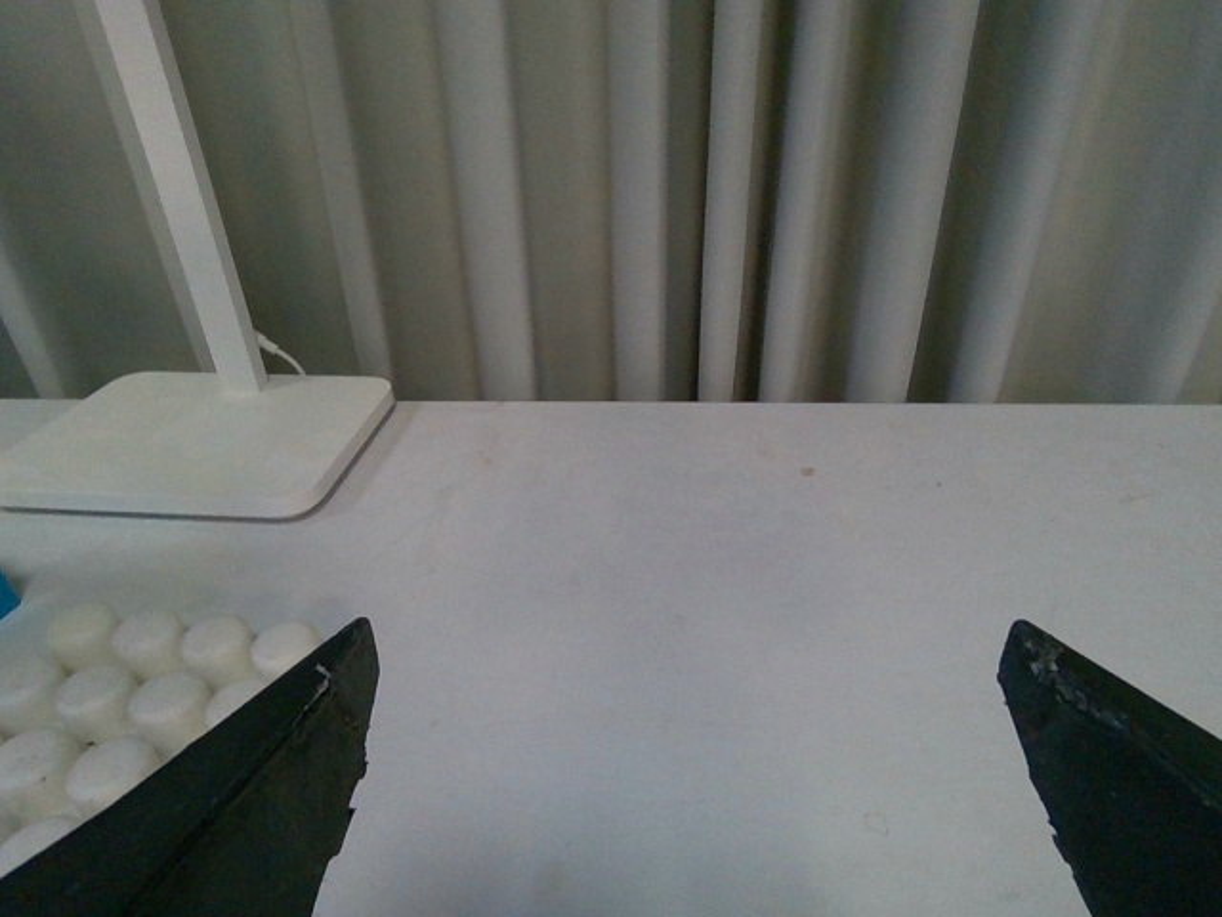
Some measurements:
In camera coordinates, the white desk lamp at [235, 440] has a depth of 47 centimeters.
